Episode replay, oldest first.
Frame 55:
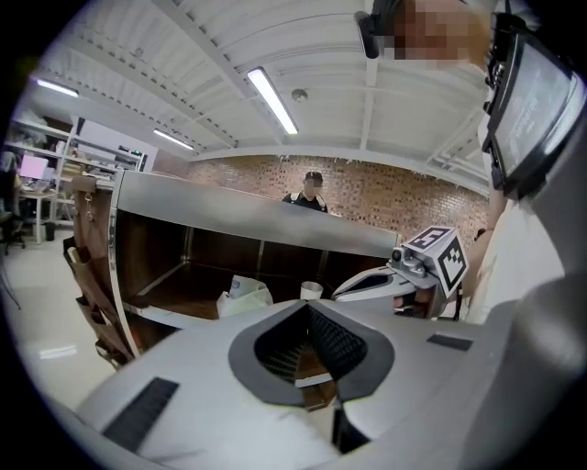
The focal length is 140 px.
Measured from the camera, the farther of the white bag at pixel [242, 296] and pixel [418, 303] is the white bag at pixel [242, 296].
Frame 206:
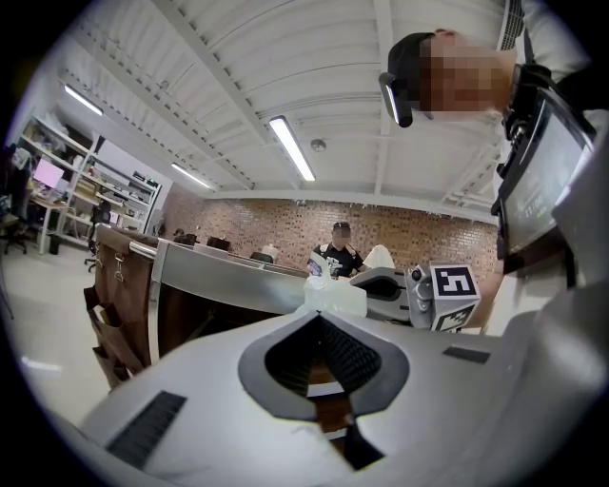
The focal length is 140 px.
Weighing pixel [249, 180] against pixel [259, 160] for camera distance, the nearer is pixel [259, 160].
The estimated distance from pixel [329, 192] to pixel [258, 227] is 1647 millimeters.
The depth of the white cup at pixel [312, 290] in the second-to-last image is 432 millimeters.
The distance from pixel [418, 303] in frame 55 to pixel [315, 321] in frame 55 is 150 millimeters.
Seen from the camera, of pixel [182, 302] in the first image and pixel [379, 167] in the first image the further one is pixel [379, 167] in the first image.
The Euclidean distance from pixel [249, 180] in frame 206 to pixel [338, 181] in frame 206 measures 2202 millimeters.
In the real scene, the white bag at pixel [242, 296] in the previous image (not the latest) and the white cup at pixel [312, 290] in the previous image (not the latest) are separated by 219 millimeters, point to point.
